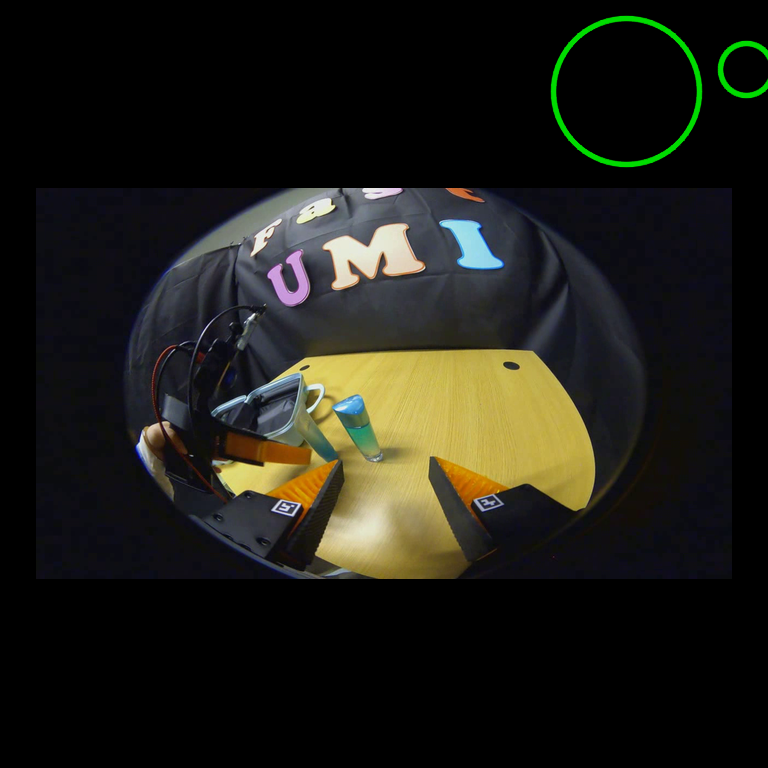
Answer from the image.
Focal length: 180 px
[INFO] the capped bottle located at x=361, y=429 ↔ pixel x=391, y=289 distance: 584 millimeters
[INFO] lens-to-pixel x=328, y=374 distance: 663 millimeters
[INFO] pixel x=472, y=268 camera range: 417 millimeters
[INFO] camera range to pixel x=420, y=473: 240 millimeters
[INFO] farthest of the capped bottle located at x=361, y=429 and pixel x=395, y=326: pixel x=395, y=326
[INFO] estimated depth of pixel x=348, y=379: 587 millimeters
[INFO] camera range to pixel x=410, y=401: 411 millimeters
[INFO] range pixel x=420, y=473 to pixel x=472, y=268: 708 millimeters
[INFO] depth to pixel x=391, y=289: 553 millimeters
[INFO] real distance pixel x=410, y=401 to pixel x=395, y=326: 394 millimeters
